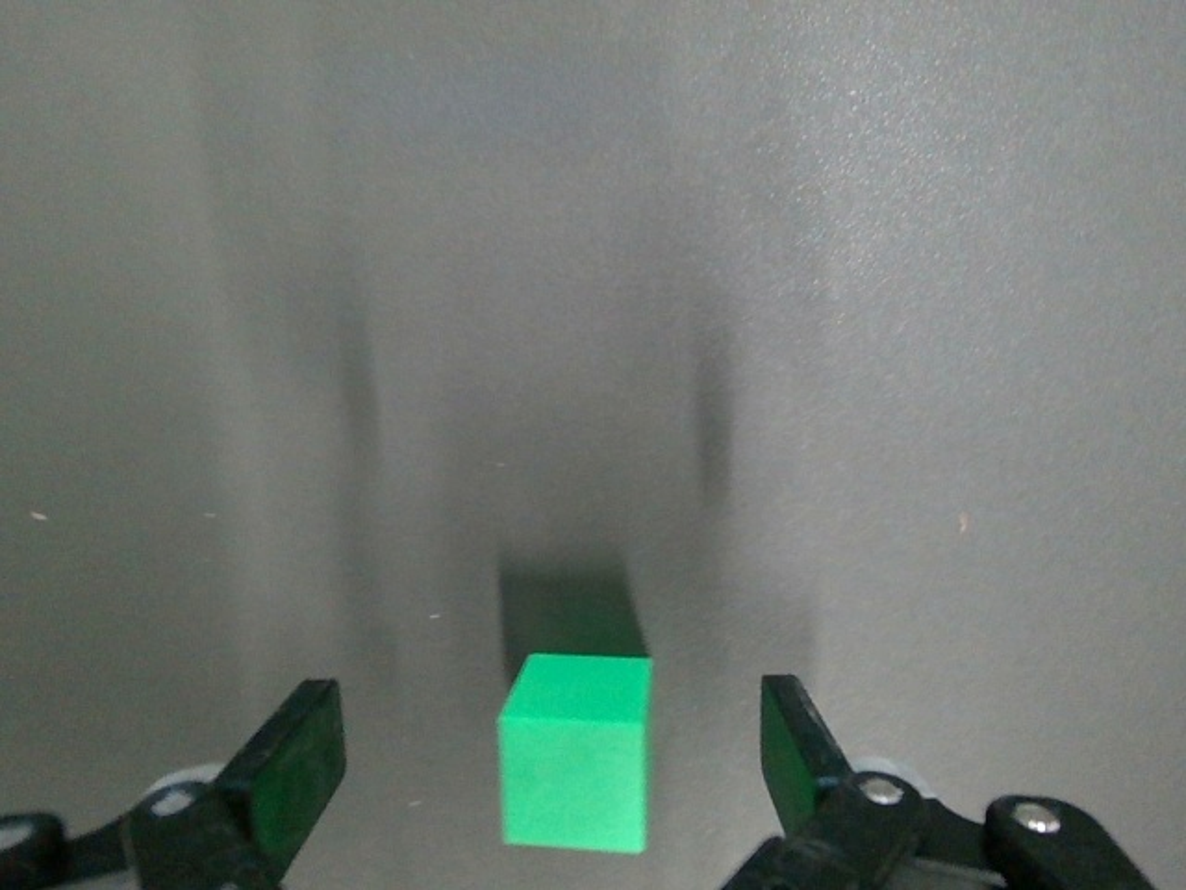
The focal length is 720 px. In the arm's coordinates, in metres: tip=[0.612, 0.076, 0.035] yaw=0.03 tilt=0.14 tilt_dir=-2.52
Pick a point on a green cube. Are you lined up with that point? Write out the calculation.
Green cube: pixel (579, 751)
Going straight down, the gripper lands at: (565, 689)
Error right in the image ≈ 0.005 m
Error up in the image ≈ -0.011 m
Image right, in the arm's axes = (cos(yaw), sin(yaw)) = (cos(0.03), sin(0.03)) = (1.000, 0.030)
Image up, in the arm's axes = (-sin(yaw), cos(yaw)) = (-0.030, 1.000)
Move = error right × image right + error up × image up = 0.005 × (1.000, 0.030) + (-0.011) × (-0.030, 1.000) = (0.005, -0.011) m
Goal = tip + move = (0.612, 0.076) + (0.005, -0.011) = (0.617, 0.065) m
Distance to move = √(0.005² + (-0.011)²) = 0.012 m
Lined up (within 0.02 m)? 0.012 < 0.02, so yes
